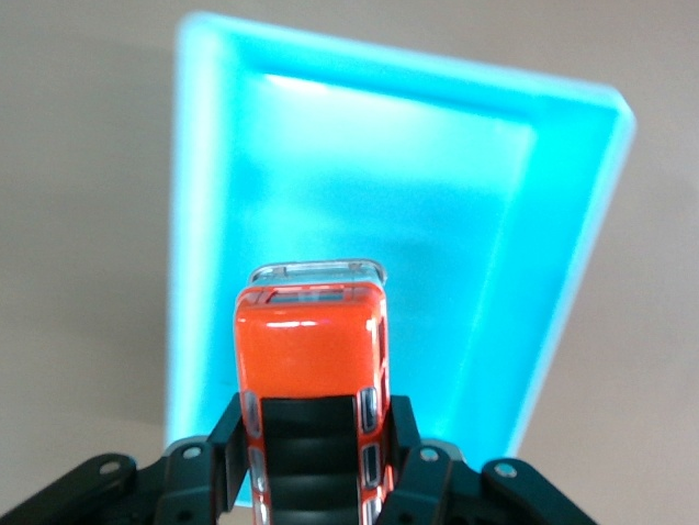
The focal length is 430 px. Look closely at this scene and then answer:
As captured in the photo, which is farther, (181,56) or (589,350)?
(589,350)

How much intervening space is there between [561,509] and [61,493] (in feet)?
0.376

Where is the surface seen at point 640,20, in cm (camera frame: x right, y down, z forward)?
(21.3, -17.7, 30.7)

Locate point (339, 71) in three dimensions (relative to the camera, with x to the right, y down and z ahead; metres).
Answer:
(-0.006, -0.126, 0.280)

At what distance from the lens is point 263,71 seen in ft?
1.032

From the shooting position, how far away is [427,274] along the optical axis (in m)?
0.363

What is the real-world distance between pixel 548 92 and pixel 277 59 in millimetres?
170

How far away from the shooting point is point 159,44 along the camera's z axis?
314 millimetres

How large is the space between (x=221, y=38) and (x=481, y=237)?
24.0 centimetres

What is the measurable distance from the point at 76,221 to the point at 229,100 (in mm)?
174

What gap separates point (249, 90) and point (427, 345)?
0.847ft

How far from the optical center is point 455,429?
38.9cm

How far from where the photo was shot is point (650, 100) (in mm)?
323

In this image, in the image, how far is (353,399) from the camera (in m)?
0.127

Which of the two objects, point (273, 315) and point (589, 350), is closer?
point (273, 315)

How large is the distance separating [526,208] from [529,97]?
9.5 cm

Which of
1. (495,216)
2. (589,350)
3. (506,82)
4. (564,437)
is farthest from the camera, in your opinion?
(564,437)

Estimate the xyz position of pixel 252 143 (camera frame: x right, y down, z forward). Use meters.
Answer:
(-0.075, -0.093, 0.332)

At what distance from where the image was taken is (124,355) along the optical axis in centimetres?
38.9

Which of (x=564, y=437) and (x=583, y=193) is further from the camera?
(x=564, y=437)

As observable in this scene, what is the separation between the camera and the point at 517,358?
0.992 feet

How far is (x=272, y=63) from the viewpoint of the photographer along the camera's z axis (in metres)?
0.295

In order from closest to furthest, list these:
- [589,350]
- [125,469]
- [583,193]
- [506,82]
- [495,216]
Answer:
[125,469], [506,82], [583,193], [495,216], [589,350]
